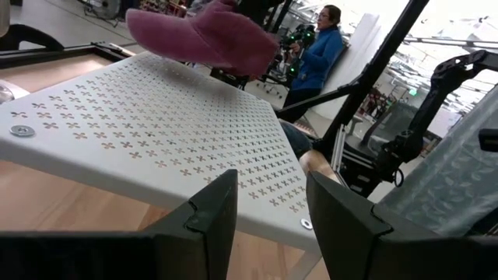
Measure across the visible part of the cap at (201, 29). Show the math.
Actual span ≈ 19.1 cm
Endpoints: (127, 12), (278, 47)
Span in the image = sqrt((278 - 127)^2 + (47 - 12)^2) = 155 px
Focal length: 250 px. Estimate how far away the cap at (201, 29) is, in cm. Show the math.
Depth = focal length * actual span / span in the image = 250 * 19.1 / 155 = 30.8 cm
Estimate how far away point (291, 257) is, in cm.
32.5
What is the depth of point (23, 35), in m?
0.552
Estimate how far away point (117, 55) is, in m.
0.794
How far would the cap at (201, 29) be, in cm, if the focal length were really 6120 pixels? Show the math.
Depth = focal length * actual span / span in the image = 6120 * 19.1 / 155 = 754.1 cm
